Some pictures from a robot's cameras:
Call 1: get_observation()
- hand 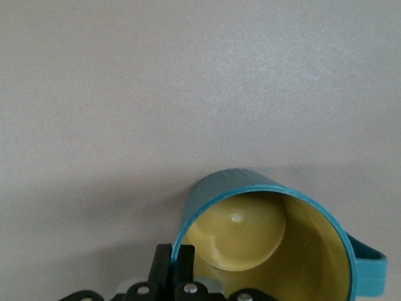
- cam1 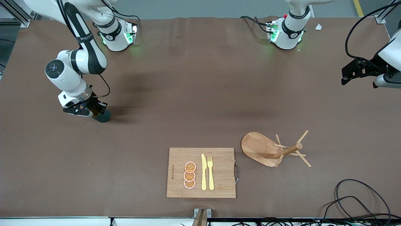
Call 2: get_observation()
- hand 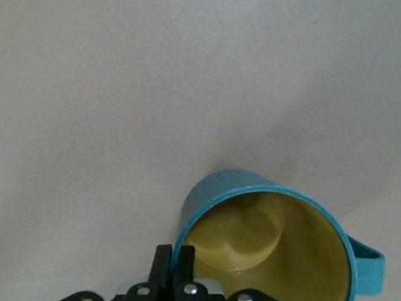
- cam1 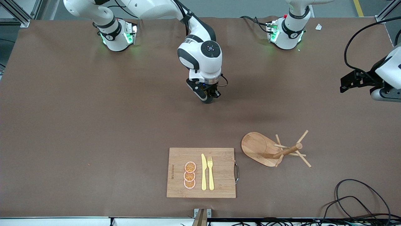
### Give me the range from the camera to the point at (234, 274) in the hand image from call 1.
The range from the camera to the point at (234, 274) in the hand image from call 1 is 22.3 centimetres.

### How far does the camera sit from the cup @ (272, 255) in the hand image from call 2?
The distance from the camera to the cup @ (272, 255) in the hand image from call 2 comes out to 22.5 centimetres.

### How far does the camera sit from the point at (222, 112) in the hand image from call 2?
The range from the camera to the point at (222, 112) in the hand image from call 2 is 24.4 centimetres.

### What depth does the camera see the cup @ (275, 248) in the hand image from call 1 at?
The distance between the lens and the cup @ (275, 248) in the hand image from call 1 is 22.6 centimetres.

